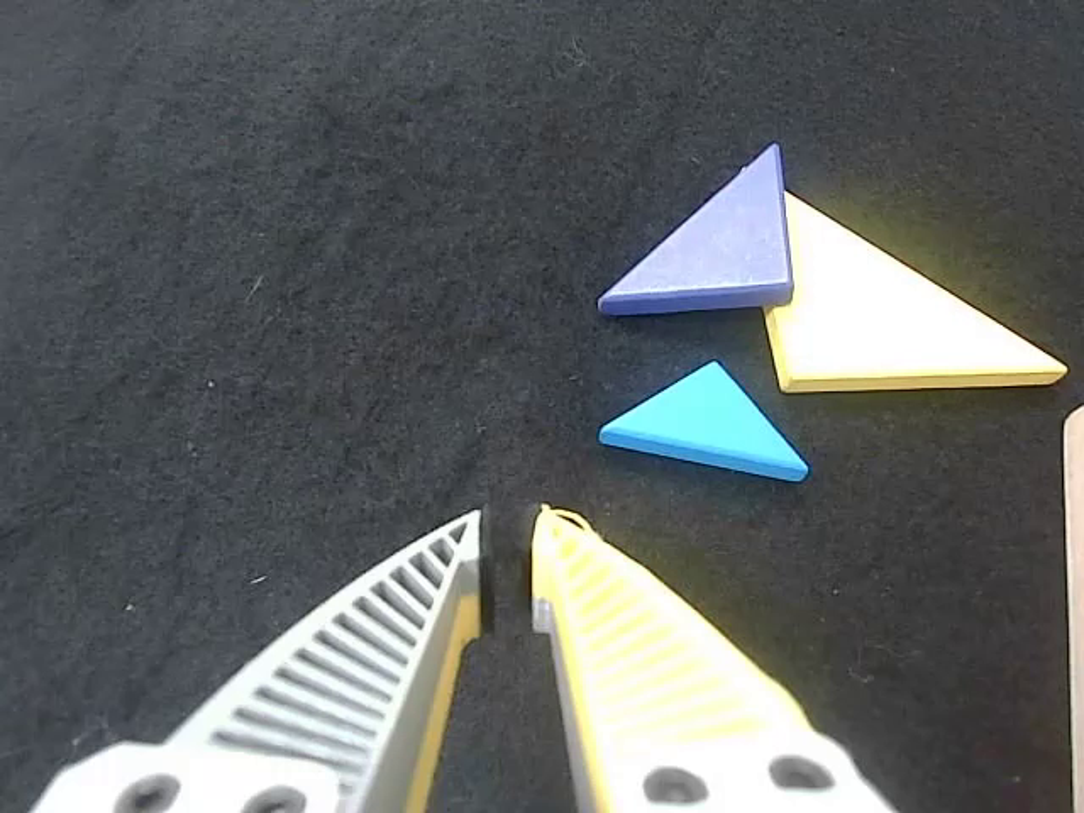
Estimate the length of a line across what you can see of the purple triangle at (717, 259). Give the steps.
Real size: about 3.0 cm
Edge pixels: (683, 221), (759, 306)
Size in pixels = sqrt((759 - 683)^2 + (306 - 221)^2) = 114 px
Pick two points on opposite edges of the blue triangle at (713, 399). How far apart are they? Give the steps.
Real size: about 2.5 cm
Edge pixels: (701, 464), (721, 365)
Size in pixels = sqrt((721 - 701)^2 + (464 - 365)^2) = 101 px
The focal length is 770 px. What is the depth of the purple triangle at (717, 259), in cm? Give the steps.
Depth = focal length * real size / size in pixels = 770 * 3.0 / 114 = 20.3 cm
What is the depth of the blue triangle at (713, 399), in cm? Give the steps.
Depth = focal length * real size / size in pixels = 770 * 2.5 / 101 = 19.1 cm
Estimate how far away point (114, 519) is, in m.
0.181
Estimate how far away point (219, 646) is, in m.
0.168
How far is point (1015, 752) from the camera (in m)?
0.158
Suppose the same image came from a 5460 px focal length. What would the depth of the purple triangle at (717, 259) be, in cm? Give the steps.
Depth = focal length * real size / size in pixels = 5460 * 3.0 / 114 = 143.7 cm
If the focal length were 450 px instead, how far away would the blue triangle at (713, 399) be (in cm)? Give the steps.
Depth = focal length * real size / size in pixels = 450 * 2.5 / 101 = 11.1 cm
